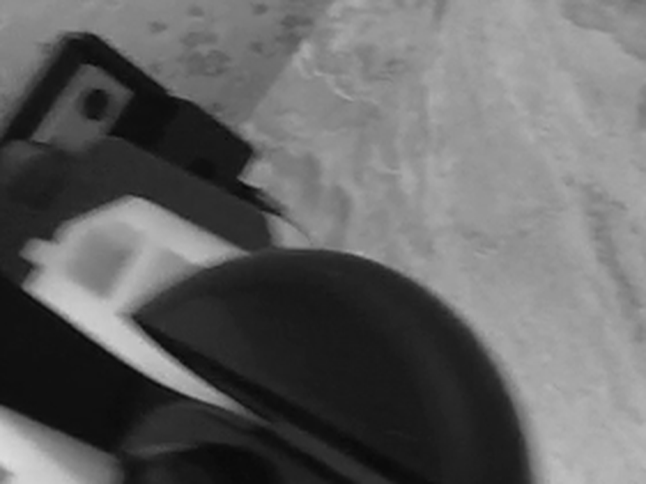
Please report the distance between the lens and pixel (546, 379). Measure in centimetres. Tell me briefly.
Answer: 42 cm from the camera.
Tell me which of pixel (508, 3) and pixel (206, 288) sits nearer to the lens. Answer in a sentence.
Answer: Pixel (206, 288) is closer to the camera.
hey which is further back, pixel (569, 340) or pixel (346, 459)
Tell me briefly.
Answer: pixel (569, 340)
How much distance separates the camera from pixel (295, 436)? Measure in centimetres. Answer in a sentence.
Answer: I'd say 9 cm.
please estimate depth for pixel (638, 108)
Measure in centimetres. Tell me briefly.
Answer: 44 cm.
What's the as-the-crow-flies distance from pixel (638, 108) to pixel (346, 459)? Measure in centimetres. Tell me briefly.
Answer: Somewhere around 39 cm.
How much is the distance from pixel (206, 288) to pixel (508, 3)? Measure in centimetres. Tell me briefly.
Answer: About 48 cm apart.
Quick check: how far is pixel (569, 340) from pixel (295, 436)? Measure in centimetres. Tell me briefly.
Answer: Estimated: 35 cm.
